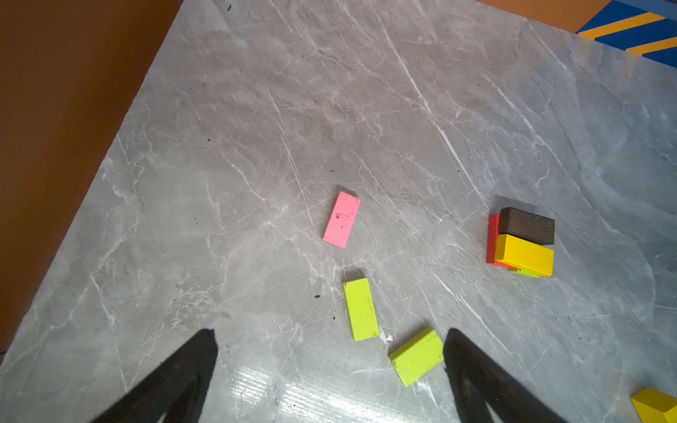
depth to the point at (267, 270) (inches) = 11
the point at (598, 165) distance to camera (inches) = 14
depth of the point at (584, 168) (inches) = 14
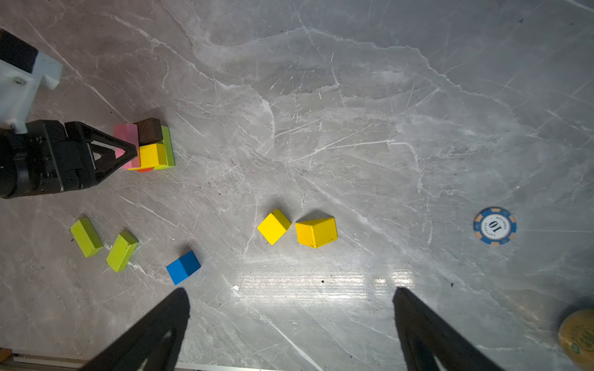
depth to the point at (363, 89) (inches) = 10
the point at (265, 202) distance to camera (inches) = 12
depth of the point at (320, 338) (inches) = 12
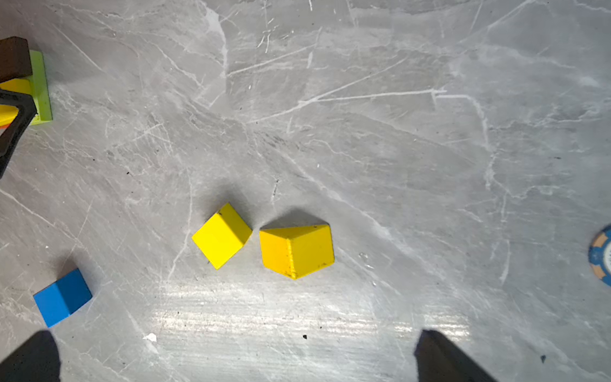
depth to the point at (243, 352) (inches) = 12
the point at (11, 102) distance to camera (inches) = 9
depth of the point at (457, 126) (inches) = 11
